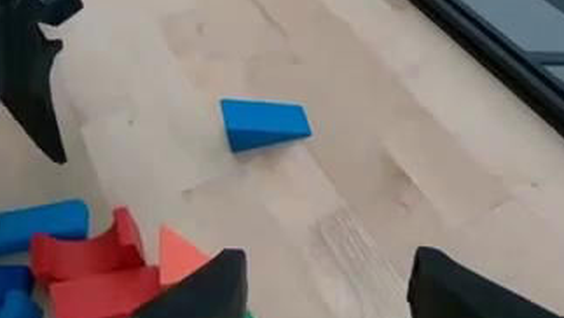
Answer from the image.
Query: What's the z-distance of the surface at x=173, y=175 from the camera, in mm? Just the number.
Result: 398
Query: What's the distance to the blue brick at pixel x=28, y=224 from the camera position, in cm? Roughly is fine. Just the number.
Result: 36
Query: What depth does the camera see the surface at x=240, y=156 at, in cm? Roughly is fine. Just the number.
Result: 40
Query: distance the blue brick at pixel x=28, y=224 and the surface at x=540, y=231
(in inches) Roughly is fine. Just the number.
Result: 13
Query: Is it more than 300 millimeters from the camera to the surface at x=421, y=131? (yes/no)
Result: yes
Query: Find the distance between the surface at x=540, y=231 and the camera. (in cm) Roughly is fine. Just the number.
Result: 35
